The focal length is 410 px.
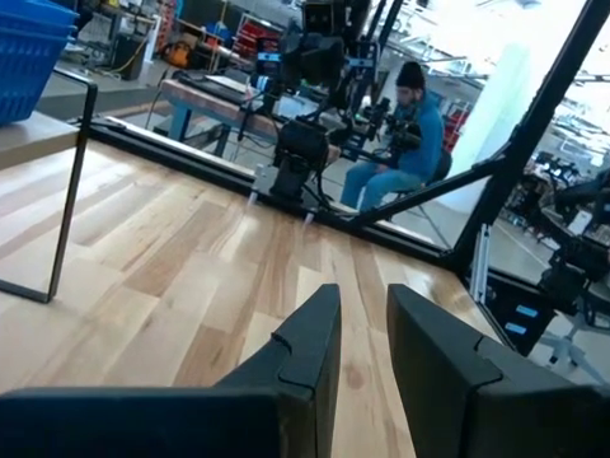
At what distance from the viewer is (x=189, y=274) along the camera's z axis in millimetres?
458

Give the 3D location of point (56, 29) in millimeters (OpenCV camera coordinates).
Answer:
(-138, -111, 237)

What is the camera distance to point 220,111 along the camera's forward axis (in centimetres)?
165.2

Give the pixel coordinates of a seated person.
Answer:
(428, 127)

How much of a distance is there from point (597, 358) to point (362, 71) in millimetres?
2847

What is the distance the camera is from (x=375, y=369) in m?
0.420

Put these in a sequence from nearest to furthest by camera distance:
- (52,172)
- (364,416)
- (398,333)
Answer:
1. (398,333)
2. (364,416)
3. (52,172)

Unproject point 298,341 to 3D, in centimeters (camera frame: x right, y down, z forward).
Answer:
(-0.1, 2.0, 7.2)

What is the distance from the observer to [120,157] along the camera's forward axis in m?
0.703

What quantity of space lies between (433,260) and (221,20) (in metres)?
4.295

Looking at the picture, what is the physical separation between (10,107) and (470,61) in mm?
4567

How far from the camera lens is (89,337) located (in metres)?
0.327

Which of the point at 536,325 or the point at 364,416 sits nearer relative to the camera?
the point at 364,416

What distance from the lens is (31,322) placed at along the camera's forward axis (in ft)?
1.051

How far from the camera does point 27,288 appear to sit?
348 millimetres

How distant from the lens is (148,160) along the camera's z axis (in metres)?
0.733

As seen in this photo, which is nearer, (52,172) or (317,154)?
(52,172)

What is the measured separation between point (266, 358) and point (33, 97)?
0.264 meters
